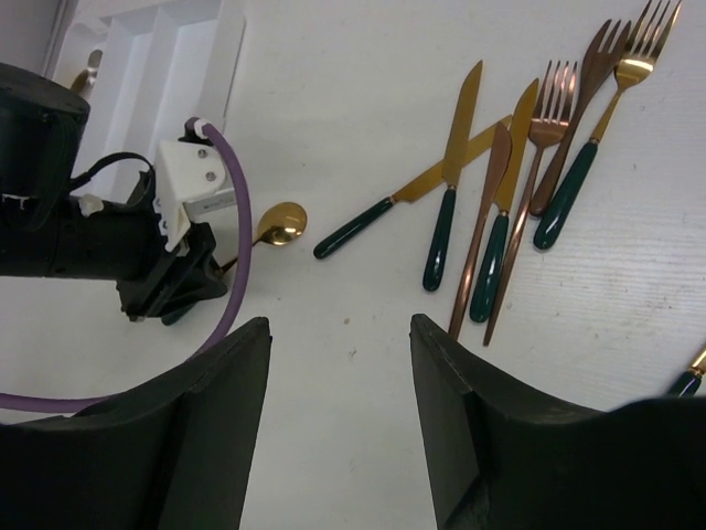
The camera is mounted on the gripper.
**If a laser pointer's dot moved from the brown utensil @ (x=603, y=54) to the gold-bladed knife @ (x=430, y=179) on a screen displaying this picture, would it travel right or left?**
left

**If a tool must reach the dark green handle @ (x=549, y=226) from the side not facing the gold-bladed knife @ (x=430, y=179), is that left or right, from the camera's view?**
right

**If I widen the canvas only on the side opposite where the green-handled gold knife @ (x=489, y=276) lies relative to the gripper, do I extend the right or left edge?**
left

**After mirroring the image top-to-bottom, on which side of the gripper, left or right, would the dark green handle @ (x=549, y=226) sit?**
right

